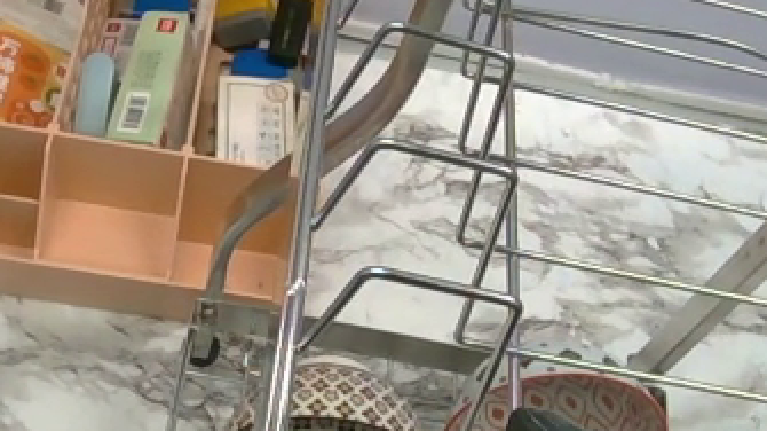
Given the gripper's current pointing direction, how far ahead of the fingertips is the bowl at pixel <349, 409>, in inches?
6.0 inches
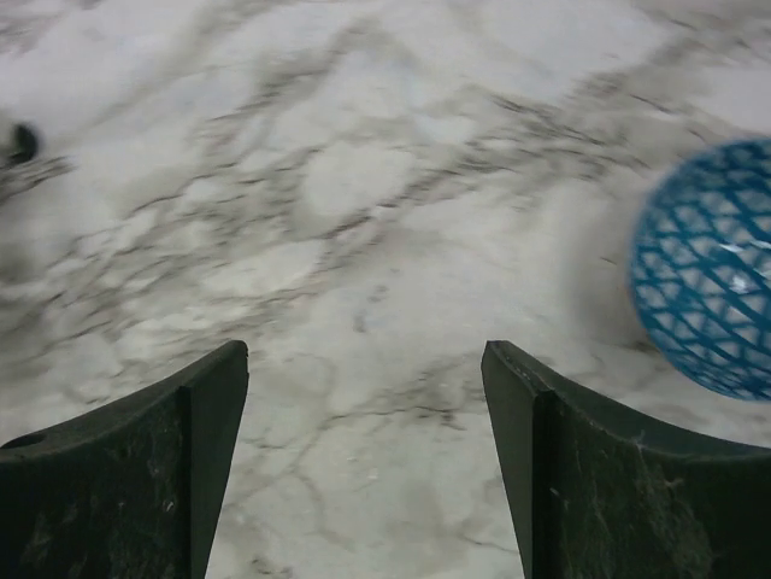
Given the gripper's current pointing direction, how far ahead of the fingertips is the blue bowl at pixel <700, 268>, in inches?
2.0 inches
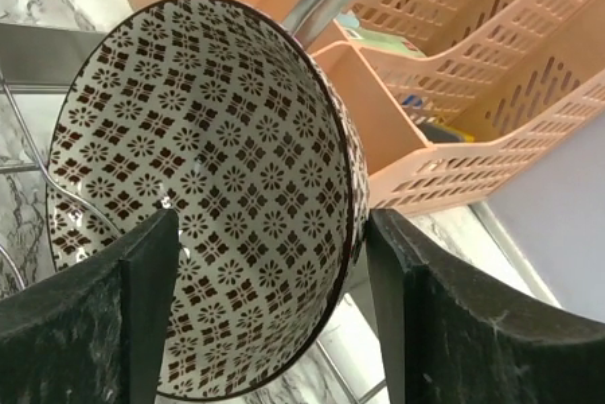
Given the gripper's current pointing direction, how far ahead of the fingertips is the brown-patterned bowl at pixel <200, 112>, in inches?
2.2 inches
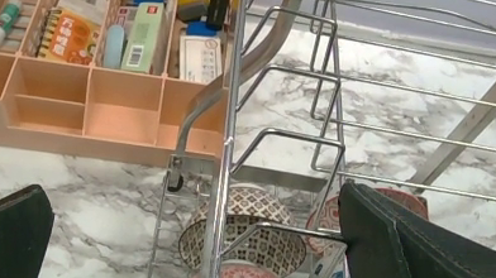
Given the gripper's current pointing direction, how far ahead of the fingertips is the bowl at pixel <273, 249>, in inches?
4.5 inches
